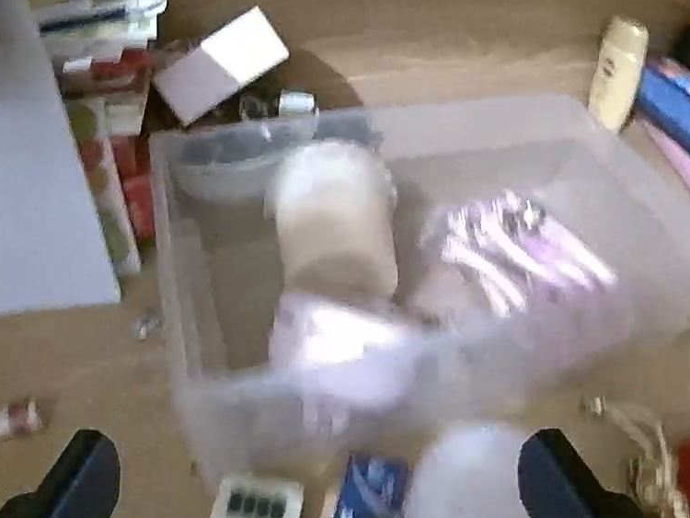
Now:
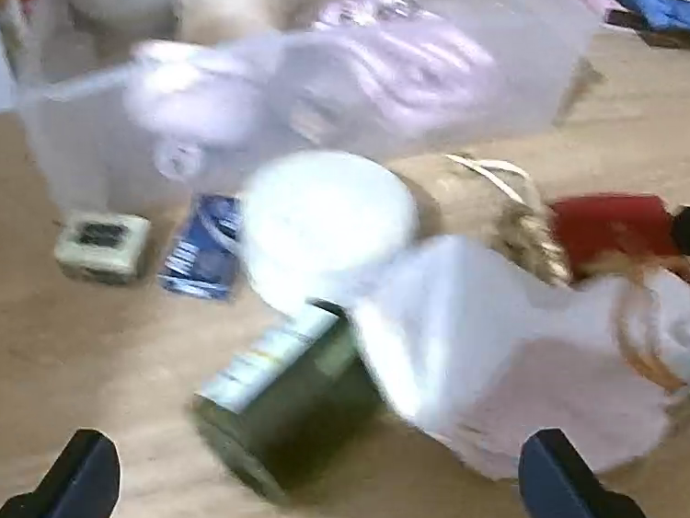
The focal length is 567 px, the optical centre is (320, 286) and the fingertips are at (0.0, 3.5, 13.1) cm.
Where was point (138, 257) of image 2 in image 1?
out of view
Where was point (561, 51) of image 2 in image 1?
[679, 268]
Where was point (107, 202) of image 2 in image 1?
[254, 462]
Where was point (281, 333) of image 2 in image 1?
out of view
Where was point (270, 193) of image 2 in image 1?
[435, 478]
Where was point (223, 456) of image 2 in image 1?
out of view
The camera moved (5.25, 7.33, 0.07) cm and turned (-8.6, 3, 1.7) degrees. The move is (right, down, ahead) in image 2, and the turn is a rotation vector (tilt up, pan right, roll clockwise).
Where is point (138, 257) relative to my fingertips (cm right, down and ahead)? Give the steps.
In image 1: out of view, so can't triangulate
Depth by eye ~ 21.1 cm
Right of the camera ~ -7.0 cm
Down from the camera ~ -1.1 cm
Offset = (right, down, depth) - fingertips = (-7.0, -1.1, 21.1) - (0.0, 3.5, 13.1) = (-7.0, -4.6, 8.0) cm
Would closing now pinch that exact spot? no
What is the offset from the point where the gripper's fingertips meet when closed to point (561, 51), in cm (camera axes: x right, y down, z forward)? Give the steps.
In image 1: (679, 268)
Lens distortion: too large to triangulate
Depth by eye ~ 23.5 cm
Right of the camera ~ 11.5 cm
Down from the camera ~ -11.1 cm
Offset = (right, down, depth) - fingertips = (11.5, -11.1, 23.5) - (0.0, 3.5, 13.1) = (11.5, -14.6, 10.4) cm
Would closing now pinch that exact spot? no
